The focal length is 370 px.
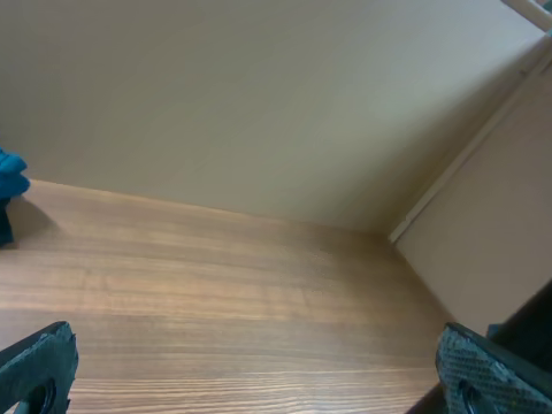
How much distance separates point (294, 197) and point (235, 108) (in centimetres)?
33.5

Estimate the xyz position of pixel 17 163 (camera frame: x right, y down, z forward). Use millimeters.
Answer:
(-456, -76, 633)

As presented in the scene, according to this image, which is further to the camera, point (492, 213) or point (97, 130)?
point (492, 213)

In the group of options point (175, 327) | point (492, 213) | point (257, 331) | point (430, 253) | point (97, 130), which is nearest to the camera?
point (175, 327)

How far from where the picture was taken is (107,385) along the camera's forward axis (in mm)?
537

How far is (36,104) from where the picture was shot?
74.5 centimetres

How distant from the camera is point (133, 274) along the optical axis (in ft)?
2.396

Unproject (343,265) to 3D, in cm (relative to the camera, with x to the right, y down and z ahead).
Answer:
(18.7, 16.3, 105.7)

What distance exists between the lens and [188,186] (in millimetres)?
973

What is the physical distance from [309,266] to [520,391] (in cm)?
93.1

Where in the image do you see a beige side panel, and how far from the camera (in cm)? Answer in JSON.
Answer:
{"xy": [535, 196], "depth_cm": 94.4}

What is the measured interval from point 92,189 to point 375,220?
86.4cm

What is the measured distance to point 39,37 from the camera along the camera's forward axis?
67.6 cm

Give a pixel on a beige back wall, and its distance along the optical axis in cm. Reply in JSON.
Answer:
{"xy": [237, 105], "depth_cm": 87.0}

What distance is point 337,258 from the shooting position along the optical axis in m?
1.072

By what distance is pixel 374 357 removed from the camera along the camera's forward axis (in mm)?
805

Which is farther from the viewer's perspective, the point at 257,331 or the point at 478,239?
the point at 478,239

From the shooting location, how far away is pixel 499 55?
0.985 m

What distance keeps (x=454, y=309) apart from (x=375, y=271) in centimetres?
23.7
